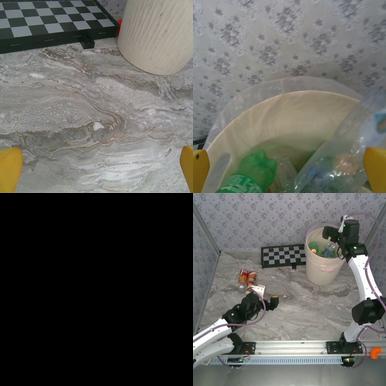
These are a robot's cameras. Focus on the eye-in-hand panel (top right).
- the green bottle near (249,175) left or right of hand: left
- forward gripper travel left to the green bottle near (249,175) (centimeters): 8.9
